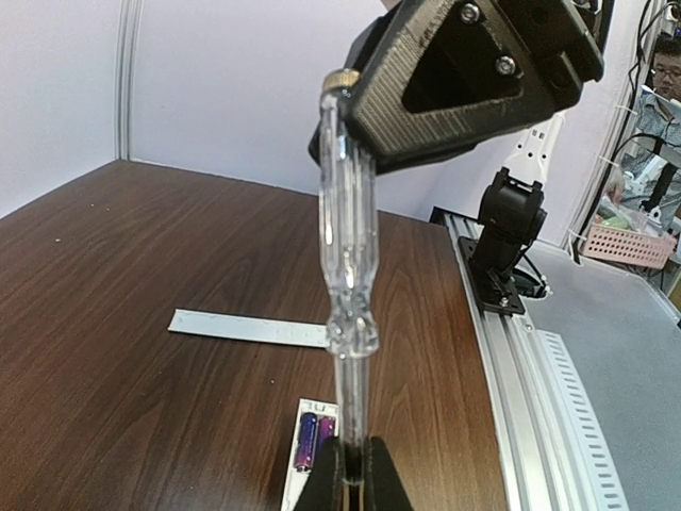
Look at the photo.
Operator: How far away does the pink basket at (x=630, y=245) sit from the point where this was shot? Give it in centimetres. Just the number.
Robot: 65.2
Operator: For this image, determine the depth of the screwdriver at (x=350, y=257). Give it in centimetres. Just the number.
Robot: 8.1
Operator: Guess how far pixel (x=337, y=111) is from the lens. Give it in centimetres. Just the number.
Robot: 8.4
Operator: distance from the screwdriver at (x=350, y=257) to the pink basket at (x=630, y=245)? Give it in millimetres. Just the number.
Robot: 863
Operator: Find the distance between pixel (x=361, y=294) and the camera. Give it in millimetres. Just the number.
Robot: 82
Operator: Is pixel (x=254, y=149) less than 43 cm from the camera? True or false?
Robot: False.
